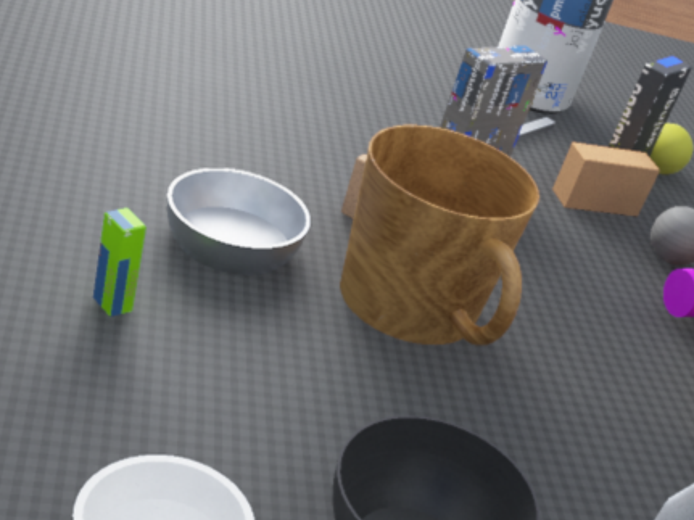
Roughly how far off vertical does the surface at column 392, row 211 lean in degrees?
4
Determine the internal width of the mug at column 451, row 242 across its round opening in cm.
9.1
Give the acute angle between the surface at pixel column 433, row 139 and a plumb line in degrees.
4
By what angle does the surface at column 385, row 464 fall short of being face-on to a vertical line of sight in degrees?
66
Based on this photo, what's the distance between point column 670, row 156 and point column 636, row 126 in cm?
6.6
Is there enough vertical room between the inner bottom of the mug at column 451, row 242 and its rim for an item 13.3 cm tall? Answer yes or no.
No.
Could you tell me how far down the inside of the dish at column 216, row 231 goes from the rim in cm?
2.2
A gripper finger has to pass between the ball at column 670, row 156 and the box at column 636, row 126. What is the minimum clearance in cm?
1.1
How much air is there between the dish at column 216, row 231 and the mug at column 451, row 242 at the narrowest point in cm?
2.4
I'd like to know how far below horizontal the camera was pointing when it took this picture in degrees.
32
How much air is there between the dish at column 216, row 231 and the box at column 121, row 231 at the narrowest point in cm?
5.1
